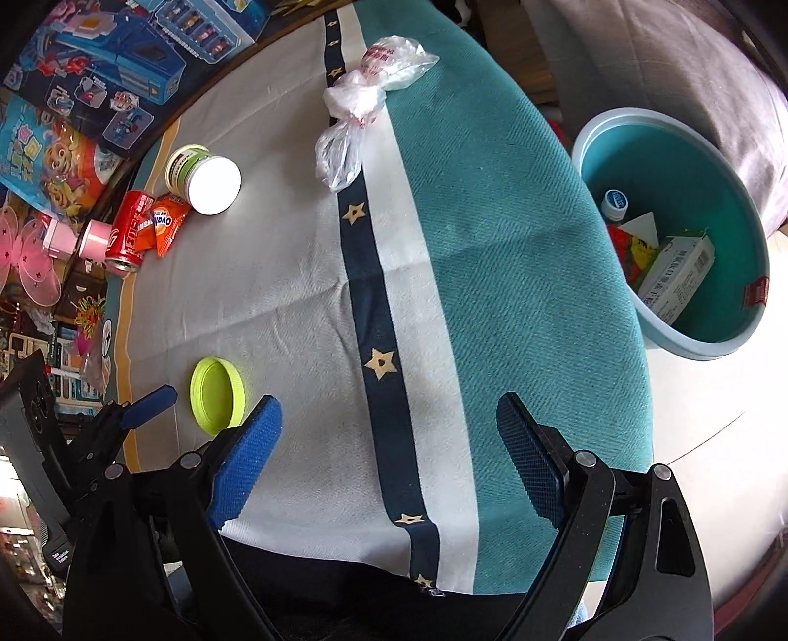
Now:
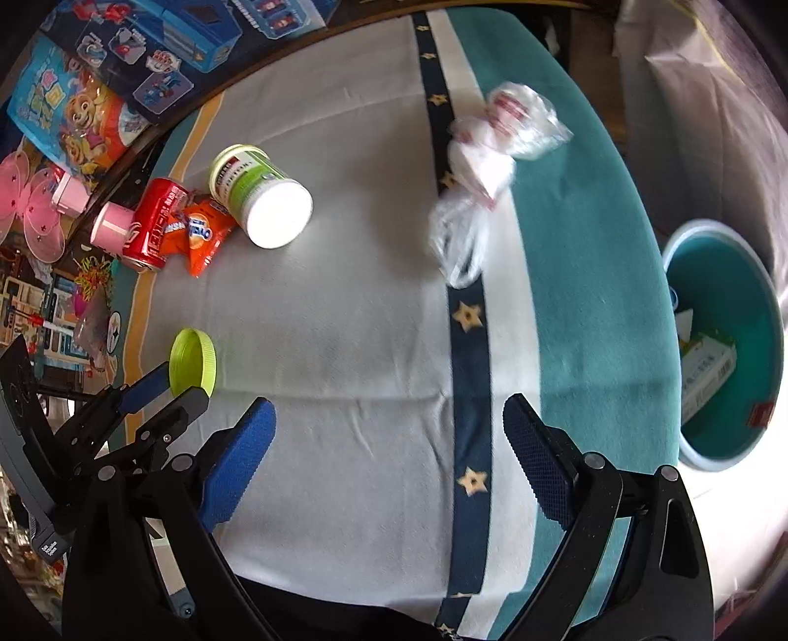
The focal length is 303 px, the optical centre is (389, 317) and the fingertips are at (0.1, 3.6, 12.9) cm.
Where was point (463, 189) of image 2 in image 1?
[339, 120]
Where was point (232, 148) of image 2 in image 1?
[180, 149]
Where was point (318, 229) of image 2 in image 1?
[248, 191]
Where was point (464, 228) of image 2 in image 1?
[340, 147]
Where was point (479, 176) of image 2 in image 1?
[344, 105]
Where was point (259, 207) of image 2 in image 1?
[196, 179]
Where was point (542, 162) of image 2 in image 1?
[417, 88]
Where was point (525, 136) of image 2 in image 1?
[390, 70]
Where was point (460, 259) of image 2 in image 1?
[338, 169]
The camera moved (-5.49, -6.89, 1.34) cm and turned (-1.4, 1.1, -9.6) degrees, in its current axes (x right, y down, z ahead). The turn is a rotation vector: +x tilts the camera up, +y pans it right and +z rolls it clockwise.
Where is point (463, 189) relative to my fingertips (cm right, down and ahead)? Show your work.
Same point in image 1: (339, 120)
Lens distortion: too large to triangulate
Depth by eye ≈ 15.1 cm
Right of the camera ≈ 4.0 cm
Down from the camera ≈ -6.9 cm
From the fingertips = (right, down, depth) − fingertips = (4.0, -6.9, 15.1) − (0.1, 3.6, 12.9) = (3.9, -10.5, 2.2) cm
Is that point where the fingertips would close? no
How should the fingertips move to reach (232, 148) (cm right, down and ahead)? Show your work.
Same point in image 1: (180, 149)
Lens distortion: too large to triangulate
Depth by eye ≈ 18.6 cm
Right of the camera ≈ -12.2 cm
Down from the camera ≈ -13.1 cm
From the fingertips = (right, down, depth) − fingertips = (-12.2, -13.1, 18.6) − (0.1, 3.6, 12.9) = (-12.3, -16.7, 5.7) cm
Is that point where the fingertips would close? no
